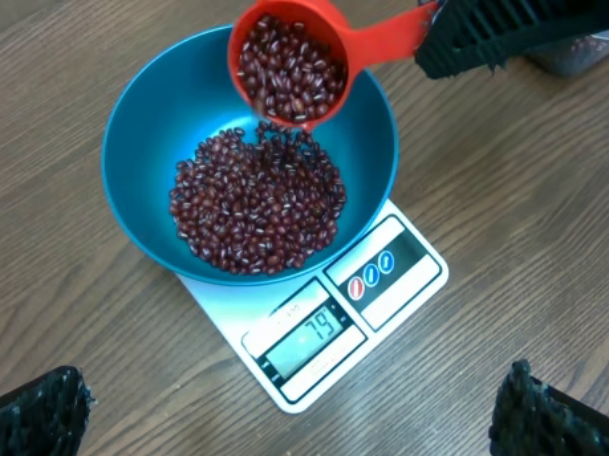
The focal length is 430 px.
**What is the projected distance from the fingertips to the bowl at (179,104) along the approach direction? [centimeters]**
~23.1 centimeters.

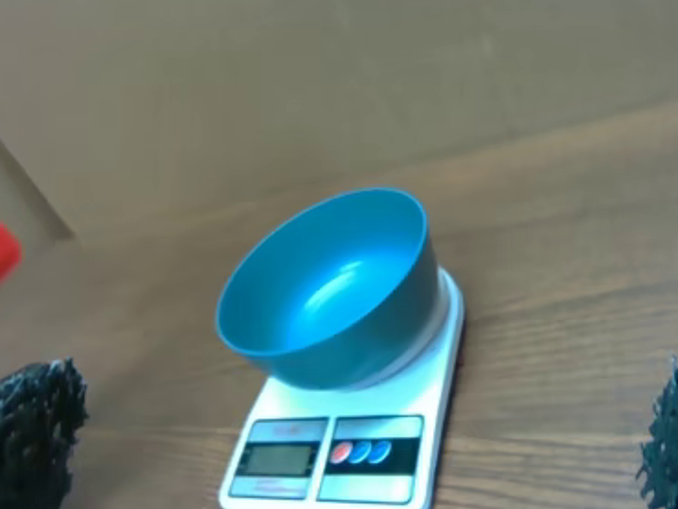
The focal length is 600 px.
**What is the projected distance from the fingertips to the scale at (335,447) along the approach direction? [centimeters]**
~21.0 centimeters.

